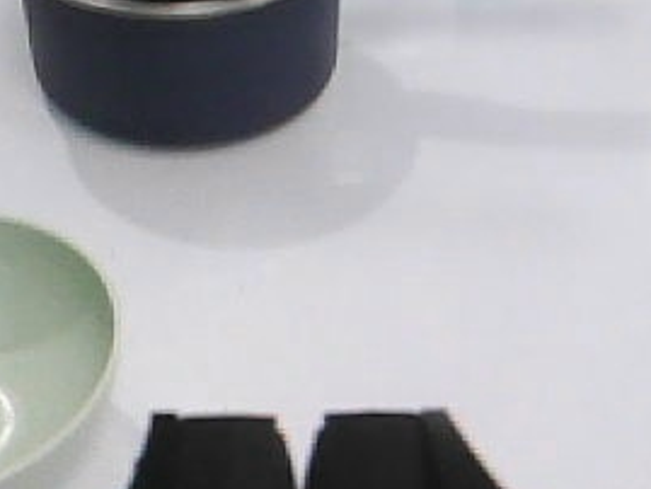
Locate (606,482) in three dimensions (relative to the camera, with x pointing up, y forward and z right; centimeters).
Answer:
(-8.9, 46.1, 10.6)

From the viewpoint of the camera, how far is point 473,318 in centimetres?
51.8

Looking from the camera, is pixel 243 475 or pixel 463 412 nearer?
pixel 243 475

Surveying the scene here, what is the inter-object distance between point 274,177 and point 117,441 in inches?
6.53

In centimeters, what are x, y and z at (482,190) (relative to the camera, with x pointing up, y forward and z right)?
(2.6, 57.8, 7.6)

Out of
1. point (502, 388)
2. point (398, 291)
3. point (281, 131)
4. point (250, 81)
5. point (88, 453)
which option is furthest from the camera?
point (281, 131)

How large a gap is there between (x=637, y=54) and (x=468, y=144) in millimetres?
130

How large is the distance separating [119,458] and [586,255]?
0.755 ft

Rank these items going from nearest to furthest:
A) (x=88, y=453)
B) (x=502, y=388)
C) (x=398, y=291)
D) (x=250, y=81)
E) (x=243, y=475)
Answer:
(x=243, y=475)
(x=88, y=453)
(x=502, y=388)
(x=398, y=291)
(x=250, y=81)

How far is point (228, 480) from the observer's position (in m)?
0.106

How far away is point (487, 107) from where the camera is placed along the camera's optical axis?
625mm

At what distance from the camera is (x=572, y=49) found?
66.6 centimetres

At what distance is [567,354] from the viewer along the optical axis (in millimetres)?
507

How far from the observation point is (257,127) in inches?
23.22

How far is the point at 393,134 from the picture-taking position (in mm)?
605

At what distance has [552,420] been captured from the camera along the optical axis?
481 mm

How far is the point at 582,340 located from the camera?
1.682 feet

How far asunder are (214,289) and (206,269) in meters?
0.012

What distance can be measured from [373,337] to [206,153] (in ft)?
0.464

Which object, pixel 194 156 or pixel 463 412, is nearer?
pixel 463 412

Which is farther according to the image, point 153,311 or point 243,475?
point 153,311

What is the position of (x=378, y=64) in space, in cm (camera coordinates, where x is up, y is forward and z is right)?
(9.9, 64.9, 2.9)

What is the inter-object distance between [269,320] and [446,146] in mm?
148
